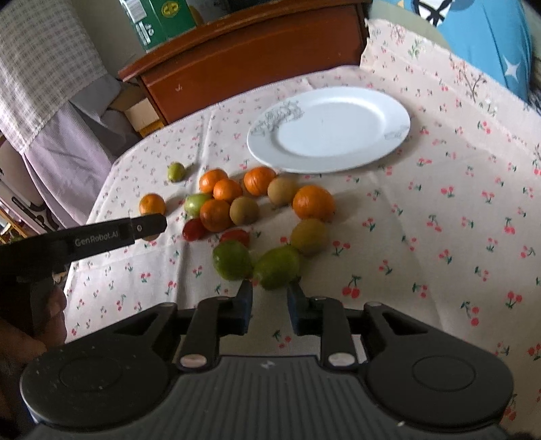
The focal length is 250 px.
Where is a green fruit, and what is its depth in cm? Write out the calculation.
Pixel: (232, 262)
Opposite edges: (227, 240), (235, 280)
Size in pixels = sqrt((235 - 227)**2 + (280 - 240)**2) = 41 px
Real size ~ 3.1 cm
Distance = focal length * real size / size in pixels = 250 * 3.1 / 41 = 18.9 cm
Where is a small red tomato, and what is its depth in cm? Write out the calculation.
Pixel: (194, 231)
Opposite edges: (187, 221), (198, 239)
Size in pixels = sqrt((198 - 187)**2 + (239 - 221)**2) = 21 px
Real size ~ 2.1 cm
Distance = focal length * real size / size in pixels = 250 * 2.1 / 21 = 25.0 cm
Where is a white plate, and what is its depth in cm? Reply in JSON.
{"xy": [333, 129], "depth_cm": 29.0}
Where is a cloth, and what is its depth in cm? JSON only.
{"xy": [434, 228], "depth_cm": 17.1}
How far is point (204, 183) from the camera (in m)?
0.270
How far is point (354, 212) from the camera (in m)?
0.208
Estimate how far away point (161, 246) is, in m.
0.262
